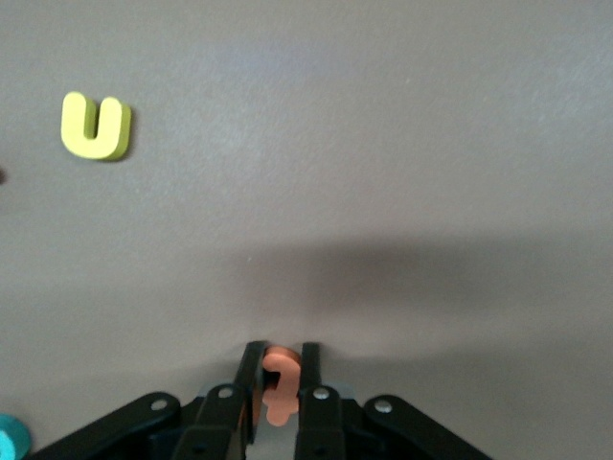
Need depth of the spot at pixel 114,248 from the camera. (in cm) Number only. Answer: 15.8
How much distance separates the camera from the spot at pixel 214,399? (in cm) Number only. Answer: 11.5
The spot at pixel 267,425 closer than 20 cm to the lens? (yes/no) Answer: Yes
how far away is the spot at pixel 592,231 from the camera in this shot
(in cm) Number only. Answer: 15.3
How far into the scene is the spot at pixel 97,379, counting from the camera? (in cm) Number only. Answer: 16.2
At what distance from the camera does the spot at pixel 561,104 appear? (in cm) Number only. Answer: 14.9
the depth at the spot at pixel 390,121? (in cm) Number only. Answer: 15.2
